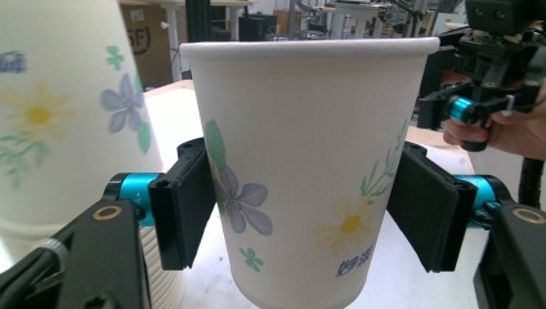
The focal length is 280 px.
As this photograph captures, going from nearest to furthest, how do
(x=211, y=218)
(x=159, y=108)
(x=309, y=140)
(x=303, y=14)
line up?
(x=309, y=140) < (x=211, y=218) < (x=159, y=108) < (x=303, y=14)

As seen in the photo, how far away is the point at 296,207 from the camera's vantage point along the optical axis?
7.0cm

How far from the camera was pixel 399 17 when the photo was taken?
140.2 centimetres

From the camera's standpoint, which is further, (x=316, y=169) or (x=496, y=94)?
(x=496, y=94)

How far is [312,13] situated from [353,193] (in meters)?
4.662

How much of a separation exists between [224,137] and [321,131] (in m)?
0.025

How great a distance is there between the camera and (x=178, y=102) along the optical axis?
1.603ft

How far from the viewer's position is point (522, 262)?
53 mm

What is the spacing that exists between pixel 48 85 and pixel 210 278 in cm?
15.8

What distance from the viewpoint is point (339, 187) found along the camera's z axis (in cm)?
6.8

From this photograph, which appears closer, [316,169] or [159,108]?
[316,169]

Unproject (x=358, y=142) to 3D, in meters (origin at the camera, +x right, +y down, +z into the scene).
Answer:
(0.019, -0.003, 0.063)

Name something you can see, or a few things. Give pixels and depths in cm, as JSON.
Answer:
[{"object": "cup", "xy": [303, 129], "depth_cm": 6.0}]

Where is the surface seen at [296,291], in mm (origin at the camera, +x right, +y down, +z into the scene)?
(7, 42, 85)

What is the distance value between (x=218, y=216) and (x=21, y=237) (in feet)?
0.509

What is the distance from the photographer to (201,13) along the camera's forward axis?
1.208 m

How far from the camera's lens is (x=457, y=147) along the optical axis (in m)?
0.411

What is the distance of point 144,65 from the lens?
7.650 ft
